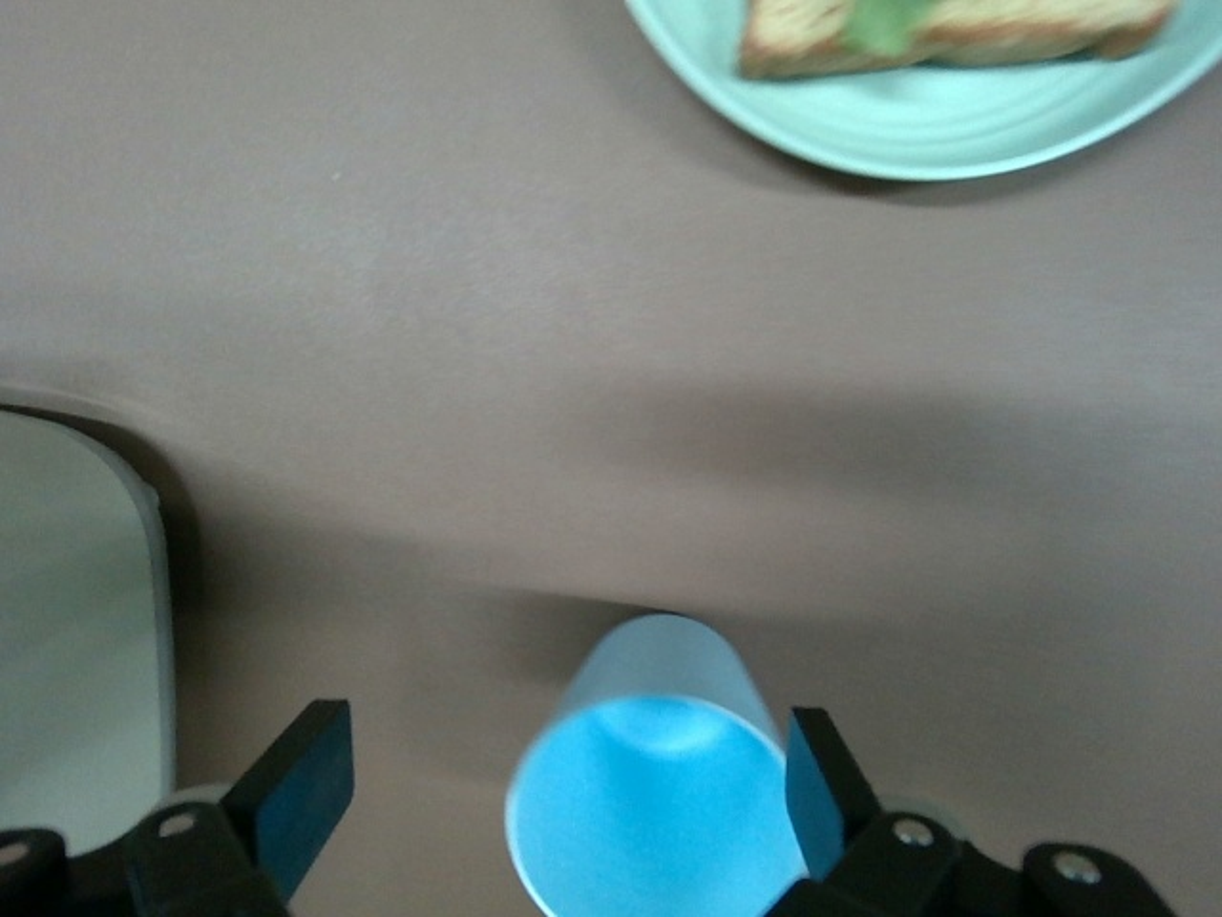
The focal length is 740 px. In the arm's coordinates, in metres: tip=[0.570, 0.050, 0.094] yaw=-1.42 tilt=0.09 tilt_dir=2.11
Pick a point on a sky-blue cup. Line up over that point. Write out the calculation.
Sky-blue cup: at (673, 793)
Spot straight below the gripper: (591, 677)
Gap right in the picture: about 0.021 m
Gap up in the picture: about -0.060 m
Picture right, in the arm's axes = (cos(yaw), sin(yaw)) = (cos(-1.42), sin(-1.42)) = (0.150, -0.989)
Picture up, in the arm's axes = (-sin(yaw), cos(yaw)) = (0.989, 0.150)
Move = gap right * picture right + gap up * picture up = 0.021 * (0.150, -0.989) + (-0.060) * (0.989, 0.150) = (-0.056, -0.030) m
New position = tip + move = (0.570, 0.050) + (-0.056, -0.030) = (0.514, 0.020) m
Length of the move = sqrt((-0.056)^2 + (-0.030)^2) = 0.064 m
Lined up already (within 0.02 m)? 0.064 >= 0.02, so no
